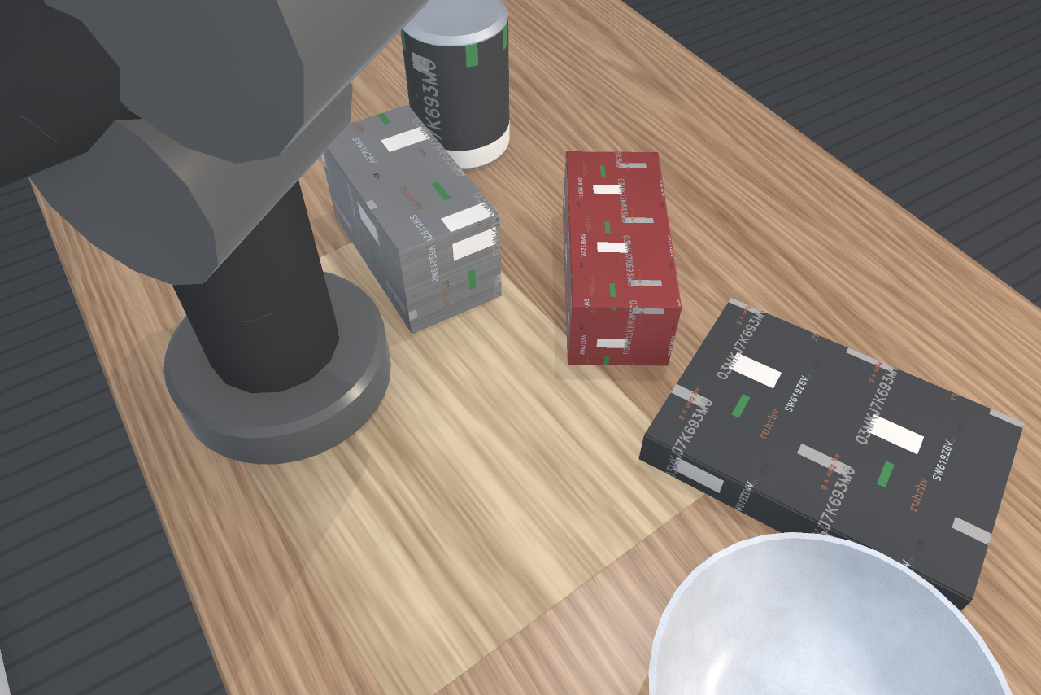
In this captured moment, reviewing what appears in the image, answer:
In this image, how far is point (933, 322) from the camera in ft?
1.725

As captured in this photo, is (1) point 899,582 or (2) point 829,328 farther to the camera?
(2) point 829,328

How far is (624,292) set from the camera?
46.6 centimetres

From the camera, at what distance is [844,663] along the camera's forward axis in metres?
0.387

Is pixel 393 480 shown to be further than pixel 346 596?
Yes

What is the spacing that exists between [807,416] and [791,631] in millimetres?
117

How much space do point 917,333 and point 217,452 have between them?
1.414 ft

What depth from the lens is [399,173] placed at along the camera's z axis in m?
0.504

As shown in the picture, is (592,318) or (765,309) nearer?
(592,318)

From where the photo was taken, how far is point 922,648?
14.62 inches

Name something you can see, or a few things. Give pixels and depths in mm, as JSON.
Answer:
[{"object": "can", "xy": [460, 76], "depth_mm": 553}]

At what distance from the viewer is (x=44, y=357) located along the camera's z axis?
1.493m

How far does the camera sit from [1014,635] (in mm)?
400

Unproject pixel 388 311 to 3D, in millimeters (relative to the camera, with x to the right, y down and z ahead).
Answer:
(-85, -23, 530)

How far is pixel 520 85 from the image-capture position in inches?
27.14

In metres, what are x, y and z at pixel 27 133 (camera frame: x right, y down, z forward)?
(-0.172, -0.075, 0.286)

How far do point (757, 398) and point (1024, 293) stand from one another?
4.689ft

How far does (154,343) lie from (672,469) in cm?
32.7
